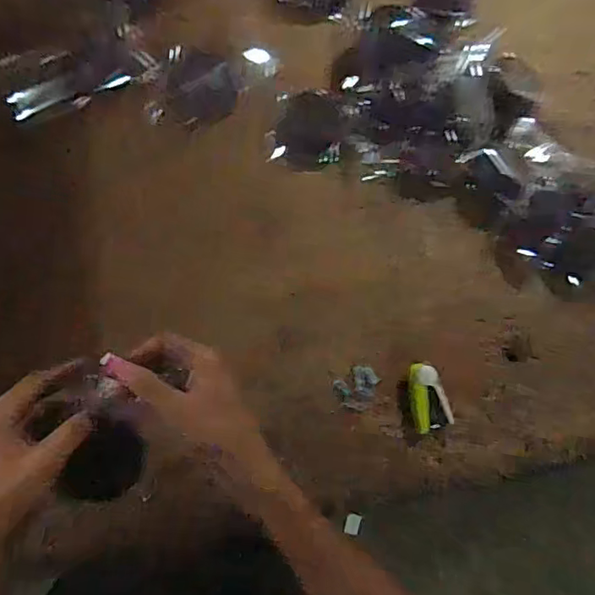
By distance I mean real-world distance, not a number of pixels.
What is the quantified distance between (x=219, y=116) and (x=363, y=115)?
0.636 feet

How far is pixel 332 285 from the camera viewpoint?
2.285 ft

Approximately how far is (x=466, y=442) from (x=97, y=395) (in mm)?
473

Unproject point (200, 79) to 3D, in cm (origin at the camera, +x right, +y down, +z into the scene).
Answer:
(-12.5, -27.5, 72.0)

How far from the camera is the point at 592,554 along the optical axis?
593 mm

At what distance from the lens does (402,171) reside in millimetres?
743

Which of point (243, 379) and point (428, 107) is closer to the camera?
point (243, 379)

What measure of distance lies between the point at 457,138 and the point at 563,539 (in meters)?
0.531

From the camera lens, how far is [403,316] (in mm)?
693

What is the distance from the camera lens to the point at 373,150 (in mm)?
746

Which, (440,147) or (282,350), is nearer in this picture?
(282,350)

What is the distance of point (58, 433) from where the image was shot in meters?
0.422

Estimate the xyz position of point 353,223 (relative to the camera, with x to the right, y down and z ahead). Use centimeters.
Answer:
(7.4, -9.2, 71.6)

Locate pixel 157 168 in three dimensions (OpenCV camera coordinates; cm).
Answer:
(-17.9, -15.9, 69.8)

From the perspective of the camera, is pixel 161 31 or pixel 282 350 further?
pixel 161 31

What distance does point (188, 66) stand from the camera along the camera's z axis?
0.721m

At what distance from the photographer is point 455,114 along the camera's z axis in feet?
2.430

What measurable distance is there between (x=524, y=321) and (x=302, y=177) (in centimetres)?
35.7

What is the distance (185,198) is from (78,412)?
34.4 centimetres

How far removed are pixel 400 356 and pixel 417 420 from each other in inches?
3.36

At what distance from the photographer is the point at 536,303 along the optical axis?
28.99 inches
